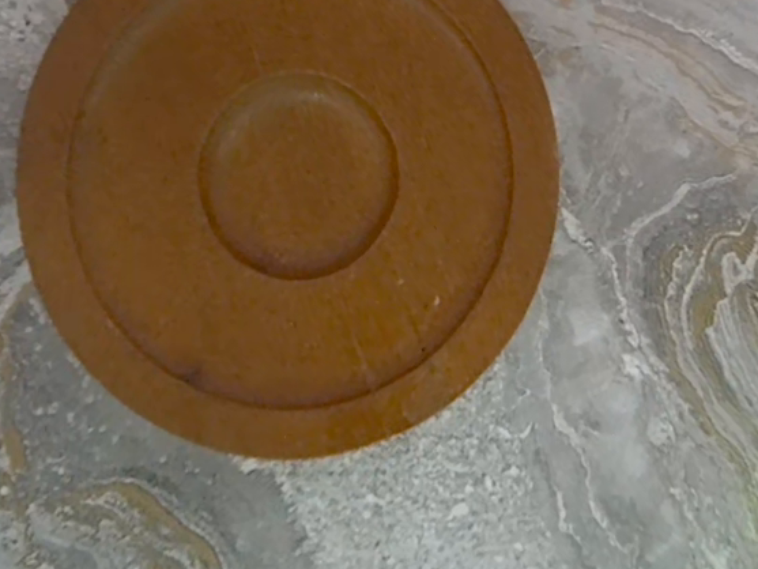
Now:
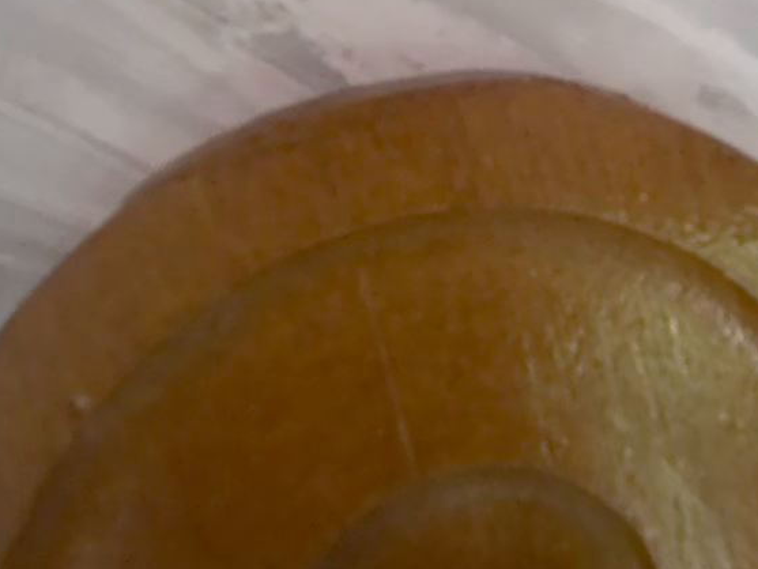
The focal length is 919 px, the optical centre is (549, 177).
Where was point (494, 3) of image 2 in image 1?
out of view
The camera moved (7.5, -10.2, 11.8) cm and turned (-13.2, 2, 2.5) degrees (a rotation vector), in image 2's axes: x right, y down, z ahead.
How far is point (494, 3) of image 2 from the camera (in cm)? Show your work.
In image 1: out of view, so can't triangulate
Estimated depth ~ 9.3 cm
